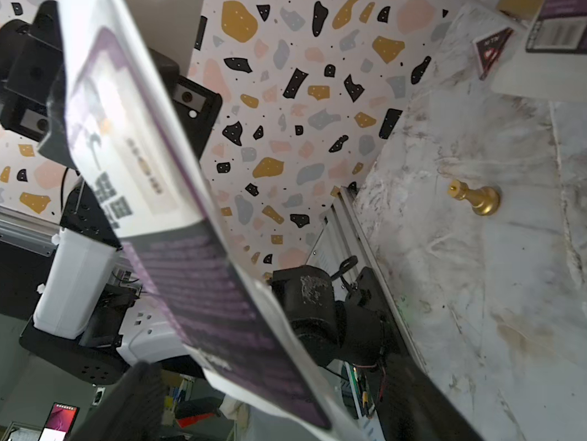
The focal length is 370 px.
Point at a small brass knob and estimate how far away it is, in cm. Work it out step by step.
Pixel: (483, 197)
Edge pixels: (448, 193), (499, 204)
Size in the image = sqrt((499 - 448)^2 + (204 - 193)^2) = 52 px
Real size ≈ 5.3 cm
Depth = focal length * real size / size in the image = 370 * 5.3 / 52 = 37.7 cm
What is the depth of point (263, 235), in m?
0.778
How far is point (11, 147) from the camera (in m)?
0.678
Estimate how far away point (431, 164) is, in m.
0.491
